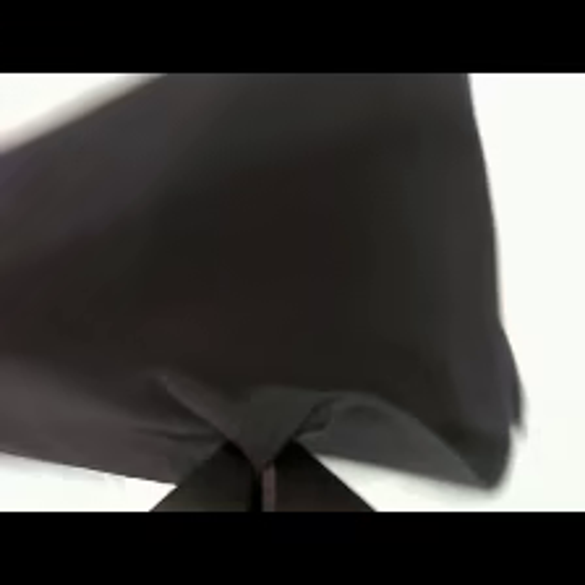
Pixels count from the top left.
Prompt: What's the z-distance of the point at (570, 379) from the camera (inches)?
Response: 8.5 in.

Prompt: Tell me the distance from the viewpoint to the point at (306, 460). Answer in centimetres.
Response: 16.0 cm.

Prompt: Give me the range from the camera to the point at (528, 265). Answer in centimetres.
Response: 20.9 cm.

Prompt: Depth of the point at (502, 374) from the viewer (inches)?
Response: 9.0 in.

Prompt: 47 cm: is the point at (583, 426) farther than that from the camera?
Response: No.

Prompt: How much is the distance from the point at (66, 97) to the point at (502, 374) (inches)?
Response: 9.4 in.

